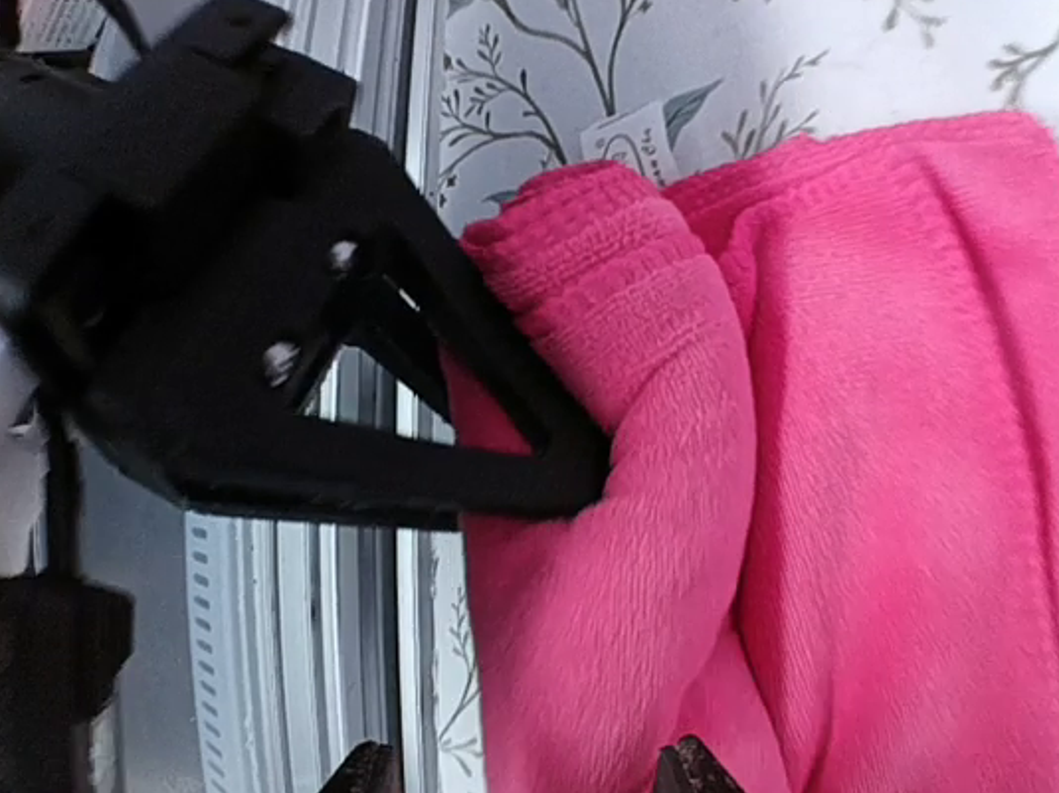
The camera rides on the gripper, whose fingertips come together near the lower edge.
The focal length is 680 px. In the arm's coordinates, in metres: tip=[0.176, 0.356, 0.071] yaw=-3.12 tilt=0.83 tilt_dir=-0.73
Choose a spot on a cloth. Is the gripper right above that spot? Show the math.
Cloth: at (891, 675)
Spot straight below the gripper: (563, 749)
Offset right in the picture ≈ 0.045 m
Offset up in the picture ≈ 0.005 m
Picture right, in the arm's axes = (cos(yaw), sin(yaw)) = (cos(-3.12), sin(-3.12)) = (-1.000, -0.022)
Picture up, in the arm's axes = (-sin(yaw), cos(yaw)) = (0.022, -1.000)
Move = offset right × picture right + offset up × picture up = 0.045 × (-1.000, -0.022) + 0.005 × (0.022, -1.000) = (-0.045, -0.006) m
Goal = tip + move = (0.176, 0.356) + (-0.045, -0.006) = (0.131, 0.350) m
Length of the move = √((-0.045)² + (-0.006)²) = 0.045 m
Lined up (within 0.02 m)? 0.045 ≥ 0.02, so no
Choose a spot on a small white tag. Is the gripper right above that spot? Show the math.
Small white tag: at (636, 137)
Spot straight below the gripper: (563, 749)
Offset right in the picture ≈ -0.010 m, ignoring height (the point only appears right of the landing spot because of the viewpoint)
Offset up in the picture ≈ 0.130 m
Picture right, in the arm's axes = (cos(yaw), sin(yaw)) = (cos(-3.12), sin(-3.12)) = (-1.000, -0.022)
Picture up, in the arm's axes = (-sin(yaw), cos(yaw)) = (0.022, -1.000)
Move = offset right × picture right + offset up × picture up = -0.010 × (-1.000, -0.022) + 0.130 × (0.022, -1.000) = (0.013, -0.130) m
Goal = tip + move = (0.176, 0.356) + (0.013, -0.130) = (0.189, 0.226) m
Length of the move = √(0.013² + (-0.130)²) = 0.131 m
Lined up (within 0.02 m)? 0.131 ≥ 0.02, so no
